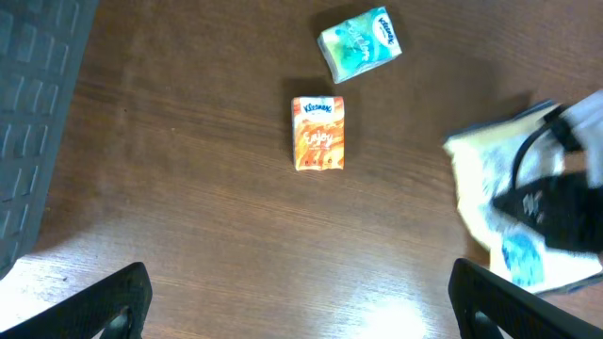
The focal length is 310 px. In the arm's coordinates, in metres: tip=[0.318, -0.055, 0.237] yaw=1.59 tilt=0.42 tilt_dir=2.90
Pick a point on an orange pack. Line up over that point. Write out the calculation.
Orange pack: pixel (317, 109)
Where the gripper would land: (277, 187)
Offset right in the picture ≈ 0.039 m
Offset up in the picture ≈ 0.082 m
Picture right, in the arm's axes = (cos(yaw), sin(yaw)) = (cos(1.59), sin(1.59)) = (-0.019, 1.000)
Picture up, in the arm's axes = (-sin(yaw), cos(yaw)) = (-1.000, -0.019)
Move = offset right × picture right + offset up × picture up = 0.039 × (-0.019, 1.000) + 0.082 × (-1.000, -0.019) = (-0.083, 0.037) m
New position = tip + move = (0.318, -0.055) + (-0.083, 0.037) = (0.235, -0.018) m
Distance to move = √((-0.083)² + 0.037²) = 0.091 m
Lined up before the move (within 0.02 m)? 0.091 ≥ 0.02, so no
